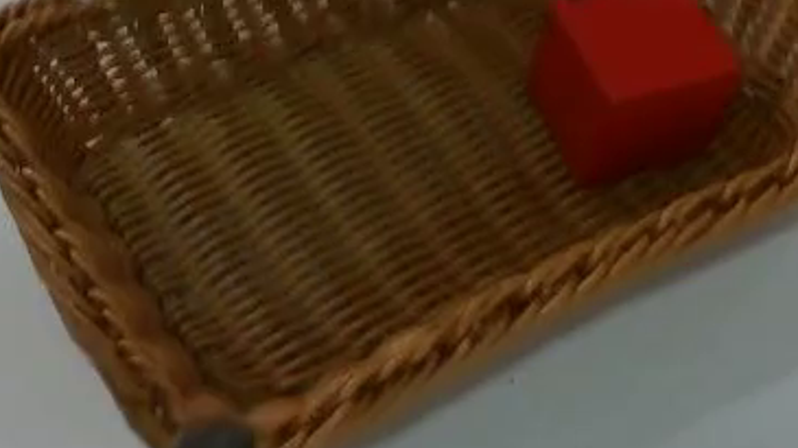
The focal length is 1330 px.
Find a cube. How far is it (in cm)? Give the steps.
Pixel: (635, 71)
Endpoints: (537, 106), (731, 46)
Span in the image = √((731 - 537)² + (106 - 46)²) = 203 px
True span ≈ 7.2 cm
Depth = focal length · true span / span in the image = 1330 · 7.2 / 203 = 47.2 cm
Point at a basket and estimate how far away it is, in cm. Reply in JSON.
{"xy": [296, 202], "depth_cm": 47.3}
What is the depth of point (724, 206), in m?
0.420
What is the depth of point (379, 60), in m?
0.513
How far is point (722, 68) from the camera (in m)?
0.443
